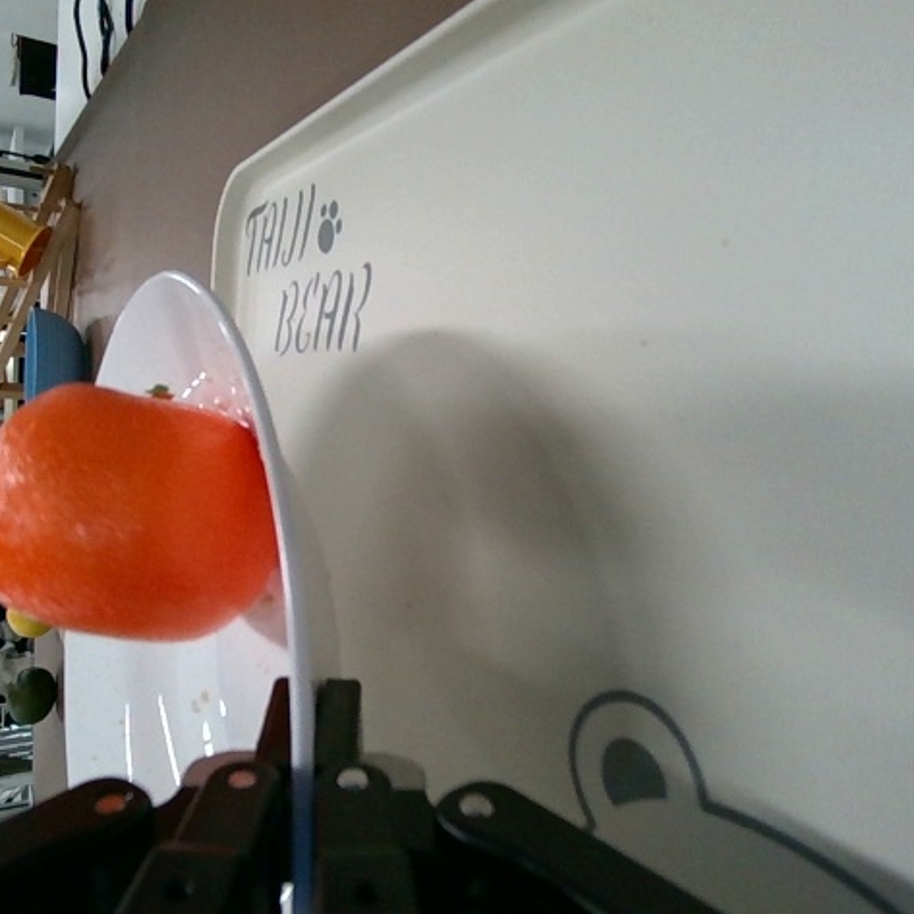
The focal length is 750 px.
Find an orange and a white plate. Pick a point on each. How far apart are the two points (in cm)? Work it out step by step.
Orange: at (122, 522), depth ≈ 17.7 cm
White plate: at (153, 710), depth ≈ 26.5 cm
Gap across the image ≈ 7.7 cm
Depth gap = 26.5 − 17.7 = 8.8 cm
Total distance = √(gap across the image² + depth gap²) = √(7.7² + 8.8²) = 11.7 cm
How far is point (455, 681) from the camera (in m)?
0.203
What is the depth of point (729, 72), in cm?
13.3
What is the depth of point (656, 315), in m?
0.145
